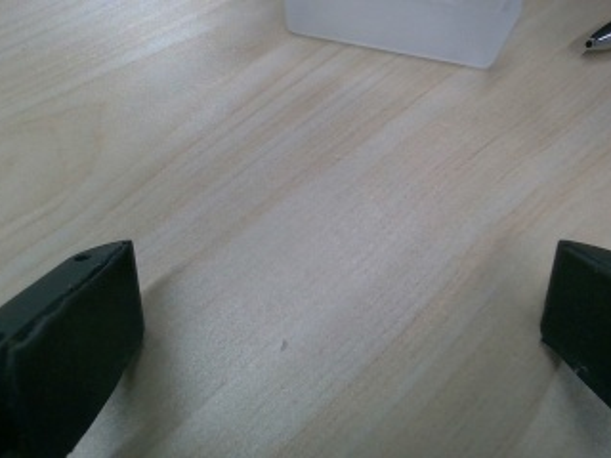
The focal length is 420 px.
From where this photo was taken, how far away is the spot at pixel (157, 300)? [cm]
10 centimeters from the camera.
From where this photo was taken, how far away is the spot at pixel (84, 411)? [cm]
7 centimeters from the camera.
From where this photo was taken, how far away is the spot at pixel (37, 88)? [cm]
13 centimeters from the camera.
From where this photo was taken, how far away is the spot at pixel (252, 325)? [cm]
10 centimeters from the camera.
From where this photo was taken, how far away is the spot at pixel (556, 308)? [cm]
8 centimeters from the camera.
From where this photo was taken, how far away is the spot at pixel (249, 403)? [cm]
9 centimeters from the camera.
